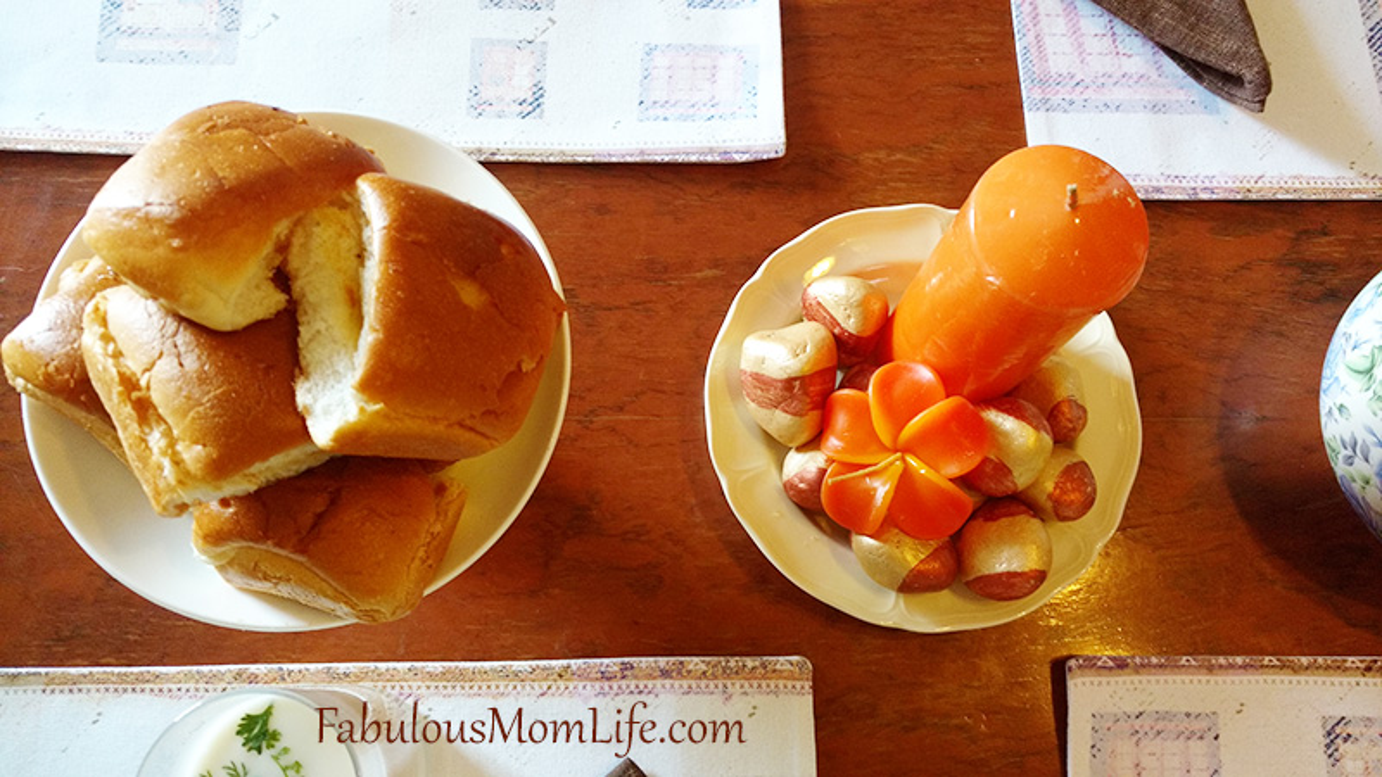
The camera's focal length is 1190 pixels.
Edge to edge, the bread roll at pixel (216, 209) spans 8.3 centimeters.
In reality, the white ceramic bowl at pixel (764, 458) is 20.9 centimeters wide.
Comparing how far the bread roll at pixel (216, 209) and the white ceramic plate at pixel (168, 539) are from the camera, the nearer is the bread roll.
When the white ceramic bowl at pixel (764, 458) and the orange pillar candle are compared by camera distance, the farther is the white ceramic bowl.
